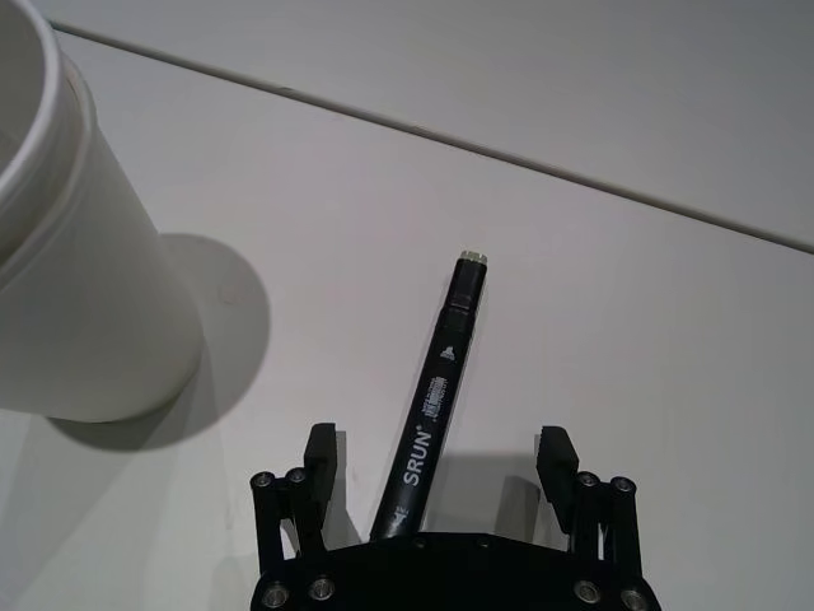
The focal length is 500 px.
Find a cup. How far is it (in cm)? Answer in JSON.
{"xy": [99, 325], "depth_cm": 12.9}
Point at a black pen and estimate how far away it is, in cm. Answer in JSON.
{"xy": [400, 514], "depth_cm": 16.9}
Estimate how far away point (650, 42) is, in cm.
30.4
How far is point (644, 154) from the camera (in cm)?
26.5
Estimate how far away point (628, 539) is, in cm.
12.8
